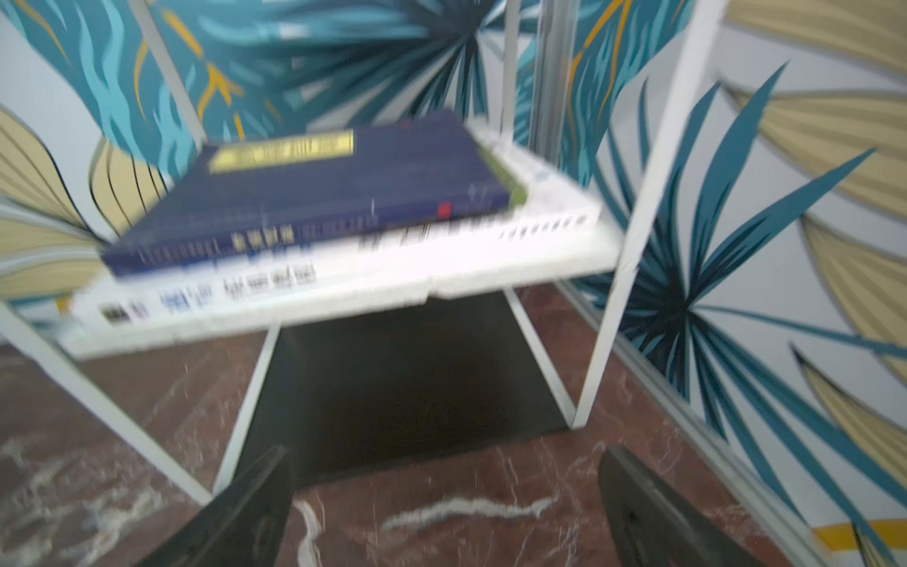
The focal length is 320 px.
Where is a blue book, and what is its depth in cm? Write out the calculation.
Position in the image: (300, 190)
Edges: (148, 213), (482, 157)
Apparent size = sqrt((482 - 148)^2 + (213 - 157)^2) = 339 px
Real size ≈ 18.1 cm
Depth = focal length * real size / apparent size = 320 * 18.1 / 339 = 17.1 cm
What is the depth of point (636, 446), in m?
0.266
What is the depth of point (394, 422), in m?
0.294
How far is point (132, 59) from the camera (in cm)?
32.9
